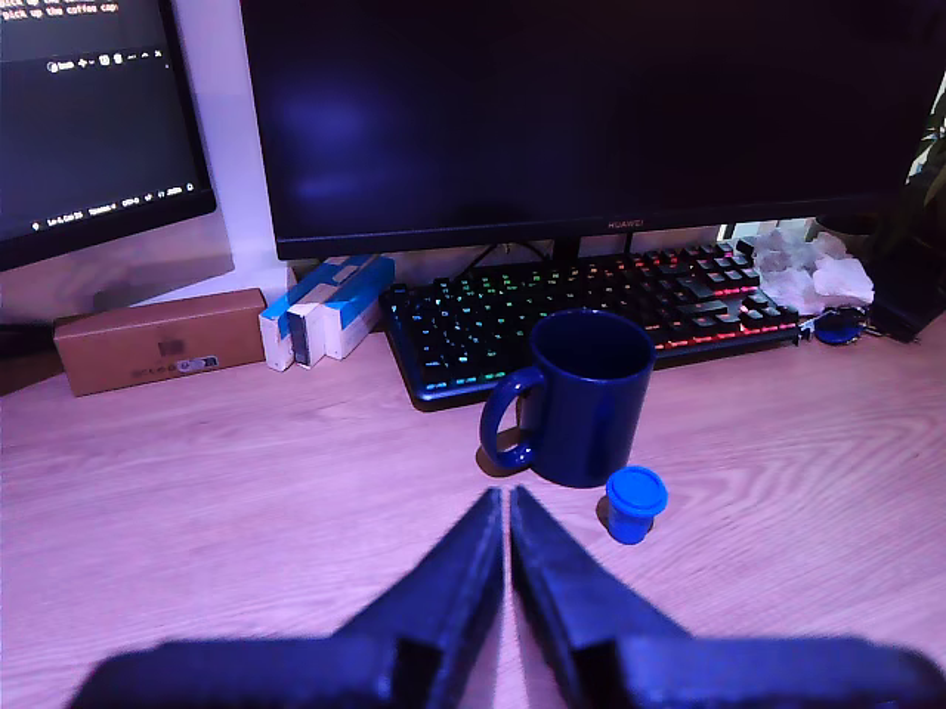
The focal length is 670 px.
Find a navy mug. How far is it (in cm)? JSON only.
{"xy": [583, 387], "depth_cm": 40.5}
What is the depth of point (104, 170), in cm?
42.2
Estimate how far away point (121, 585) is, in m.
0.38
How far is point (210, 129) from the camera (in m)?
0.49
